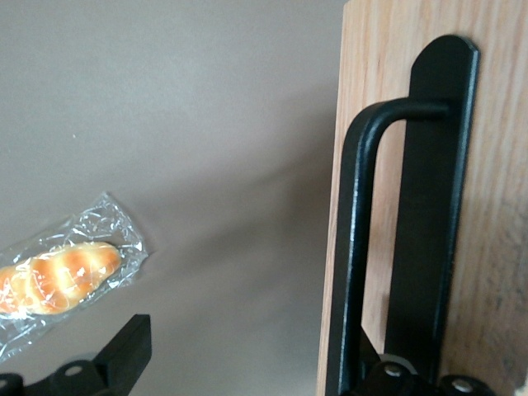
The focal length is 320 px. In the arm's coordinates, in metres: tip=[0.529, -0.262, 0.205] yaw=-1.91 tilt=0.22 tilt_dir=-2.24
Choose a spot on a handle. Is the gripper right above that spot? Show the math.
Handle: at (356, 248)
Spot straight below the gripper: (216, 209)
Error right in the picture: about 0.028 m
Error up in the picture: about 0.052 m (as if seen from straight overhead; perspective puts the point's pixel below the landing spot)
Picture right, in the arm's axes = (cos(yaw), sin(yaw)) = (cos(-1.91), sin(-1.91)) = (-0.333, -0.943)
Picture up, in the arm's axes = (-sin(yaw), cos(yaw)) = (0.943, -0.333)
Move = error right * picture right + error up * picture up = 0.028 * (-0.333, -0.943) + 0.052 * (0.943, -0.333) = (0.040, -0.044) m
Goal = tip + move = (0.529, -0.262) + (0.040, -0.044) = (0.569, -0.306) m
Length of the move = sqrt(0.040^2 + (-0.044)^2) = 0.059 m
Lined up (within 0.02 m)? 0.059 >= 0.02, so no
